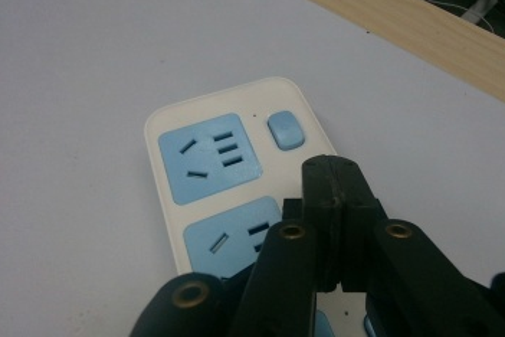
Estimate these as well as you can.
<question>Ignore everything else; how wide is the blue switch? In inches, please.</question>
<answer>0.5in</answer>
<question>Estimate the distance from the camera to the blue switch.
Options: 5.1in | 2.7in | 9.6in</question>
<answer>5.1in</answer>
